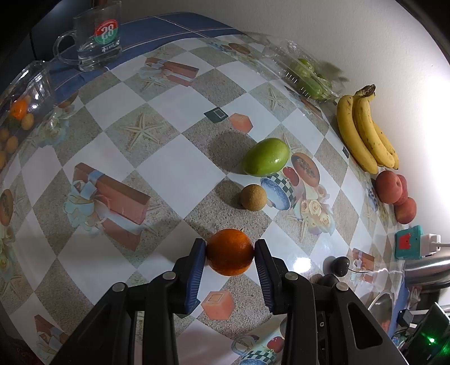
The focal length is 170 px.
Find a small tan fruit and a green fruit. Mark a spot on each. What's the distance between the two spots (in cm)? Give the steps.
Small tan fruit: at (253, 196), depth ≈ 15.0 cm
Green fruit: at (266, 157), depth ≈ 15.4 cm
Difference across the image ≈ 3.9 cm
Depth difference = 15.4 - 15.0 = 0.4 cm
Straight-line distance = √(difference across the image² + depth difference²) = √(3.9² + 0.4²) = 3.9 cm
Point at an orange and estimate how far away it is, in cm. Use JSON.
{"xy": [230, 254], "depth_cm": 11.1}
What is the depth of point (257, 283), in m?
0.150
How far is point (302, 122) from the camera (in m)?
0.234
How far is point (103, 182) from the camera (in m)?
0.129
